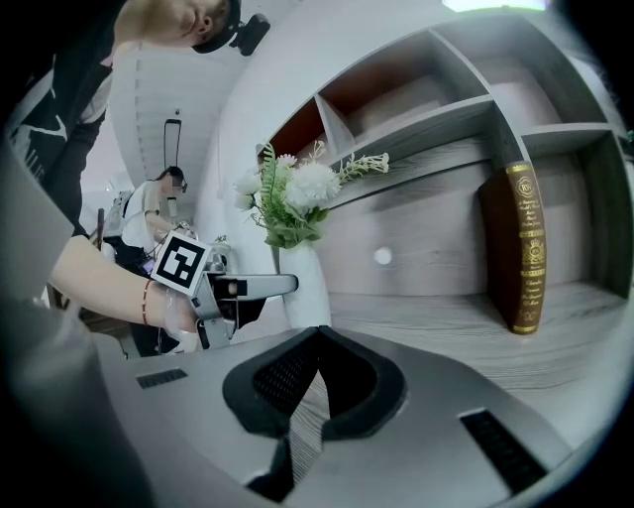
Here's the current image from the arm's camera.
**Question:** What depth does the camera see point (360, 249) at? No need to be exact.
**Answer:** 0.42 m

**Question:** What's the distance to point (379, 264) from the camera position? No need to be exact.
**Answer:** 0.38 m

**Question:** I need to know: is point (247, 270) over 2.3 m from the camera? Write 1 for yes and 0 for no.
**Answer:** 0

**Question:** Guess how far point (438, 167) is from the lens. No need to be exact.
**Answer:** 0.24 m

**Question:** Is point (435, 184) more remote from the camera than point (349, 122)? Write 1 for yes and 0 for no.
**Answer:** 0

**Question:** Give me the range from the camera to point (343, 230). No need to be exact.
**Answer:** 0.45 m

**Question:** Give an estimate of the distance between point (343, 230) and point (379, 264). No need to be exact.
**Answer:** 0.15 m

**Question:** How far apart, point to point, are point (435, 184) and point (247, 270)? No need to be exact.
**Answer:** 1.16 m

